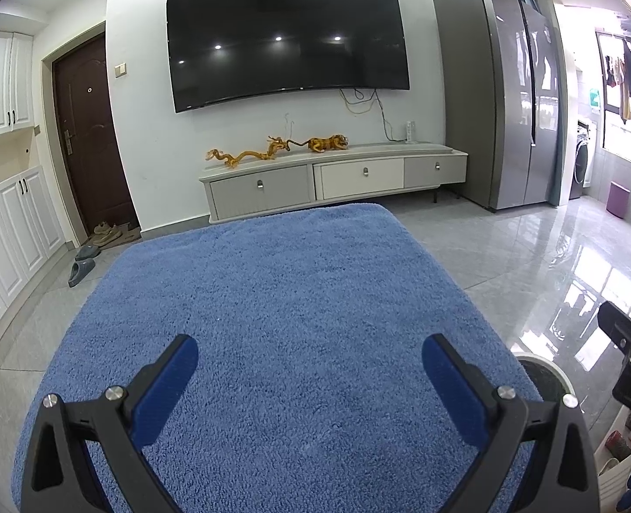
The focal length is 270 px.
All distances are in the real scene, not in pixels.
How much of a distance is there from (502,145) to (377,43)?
1.068 meters

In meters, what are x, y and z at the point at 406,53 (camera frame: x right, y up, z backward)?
(0.647, 1.423, -1.403)

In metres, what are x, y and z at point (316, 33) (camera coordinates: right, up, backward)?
(0.015, 1.388, -1.241)

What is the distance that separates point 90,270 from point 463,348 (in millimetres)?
2137

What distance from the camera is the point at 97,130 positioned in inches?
62.07

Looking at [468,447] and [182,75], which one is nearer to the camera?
[468,447]

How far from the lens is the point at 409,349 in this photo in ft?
0.791

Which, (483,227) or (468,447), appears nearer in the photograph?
(468,447)

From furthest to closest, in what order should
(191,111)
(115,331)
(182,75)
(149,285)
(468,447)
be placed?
1. (191,111)
2. (182,75)
3. (149,285)
4. (115,331)
5. (468,447)

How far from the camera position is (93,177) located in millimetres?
1756

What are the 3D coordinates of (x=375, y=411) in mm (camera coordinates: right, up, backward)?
(50, -127, -189)

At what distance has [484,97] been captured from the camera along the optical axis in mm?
1312

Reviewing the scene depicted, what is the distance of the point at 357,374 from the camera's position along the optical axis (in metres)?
0.225

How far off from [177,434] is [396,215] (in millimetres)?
1655

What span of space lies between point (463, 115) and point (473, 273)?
1.300m

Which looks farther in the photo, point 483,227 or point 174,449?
point 483,227

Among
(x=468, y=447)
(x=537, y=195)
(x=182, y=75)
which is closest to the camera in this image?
(x=468, y=447)

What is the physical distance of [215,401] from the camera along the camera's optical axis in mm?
206

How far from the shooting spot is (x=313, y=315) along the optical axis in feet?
0.980

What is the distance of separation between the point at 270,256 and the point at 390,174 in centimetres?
141.9

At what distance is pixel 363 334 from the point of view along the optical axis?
0.870 feet

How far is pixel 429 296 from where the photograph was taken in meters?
0.302

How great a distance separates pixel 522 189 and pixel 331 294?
2.065 m
